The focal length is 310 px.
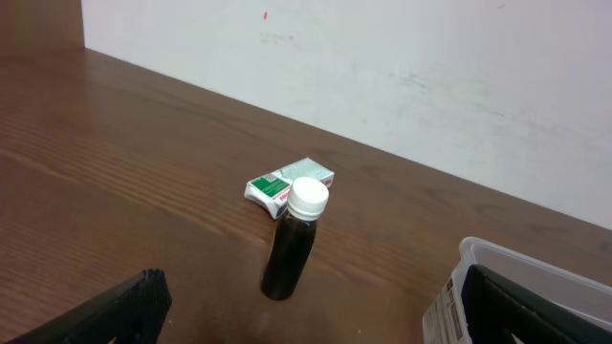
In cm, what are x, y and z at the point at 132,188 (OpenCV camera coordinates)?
(-19.5, 1.8, 34.2)

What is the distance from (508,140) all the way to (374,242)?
14.47 inches

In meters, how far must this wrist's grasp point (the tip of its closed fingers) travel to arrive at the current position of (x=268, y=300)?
0.200

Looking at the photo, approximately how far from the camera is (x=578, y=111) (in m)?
0.520

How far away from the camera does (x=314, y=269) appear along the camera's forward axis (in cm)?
32.0

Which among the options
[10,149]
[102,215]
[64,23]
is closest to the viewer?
[102,215]

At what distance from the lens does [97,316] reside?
65 millimetres

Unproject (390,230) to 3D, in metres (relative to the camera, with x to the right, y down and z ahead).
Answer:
(0.109, 0.077, 0.411)

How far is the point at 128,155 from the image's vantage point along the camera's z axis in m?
0.389

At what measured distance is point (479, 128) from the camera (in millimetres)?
564

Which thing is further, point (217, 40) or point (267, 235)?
point (217, 40)

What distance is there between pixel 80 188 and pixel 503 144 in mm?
652

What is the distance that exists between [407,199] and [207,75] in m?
0.447

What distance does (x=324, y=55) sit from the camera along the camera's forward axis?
555 millimetres

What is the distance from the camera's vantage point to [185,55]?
60.4 centimetres

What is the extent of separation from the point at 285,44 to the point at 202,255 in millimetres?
411

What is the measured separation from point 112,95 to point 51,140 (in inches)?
6.32

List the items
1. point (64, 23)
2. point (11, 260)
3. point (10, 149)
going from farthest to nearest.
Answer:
point (64, 23) → point (10, 149) → point (11, 260)

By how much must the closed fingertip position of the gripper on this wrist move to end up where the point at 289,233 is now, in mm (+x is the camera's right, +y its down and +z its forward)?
(-14, 13, 146)

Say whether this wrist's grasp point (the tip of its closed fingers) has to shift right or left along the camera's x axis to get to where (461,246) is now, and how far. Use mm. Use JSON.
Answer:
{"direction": "right", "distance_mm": 126}

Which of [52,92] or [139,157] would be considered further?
[52,92]

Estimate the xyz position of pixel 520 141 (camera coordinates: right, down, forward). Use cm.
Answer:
(38.7, -5.7, 56.1)

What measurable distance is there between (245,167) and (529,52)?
48.4 centimetres

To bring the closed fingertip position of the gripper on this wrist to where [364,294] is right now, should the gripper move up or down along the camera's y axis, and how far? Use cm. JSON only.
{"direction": "down", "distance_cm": 8.9}

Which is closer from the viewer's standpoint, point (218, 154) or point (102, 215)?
point (102, 215)

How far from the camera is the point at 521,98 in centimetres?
52.7

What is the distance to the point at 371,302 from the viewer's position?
305 mm
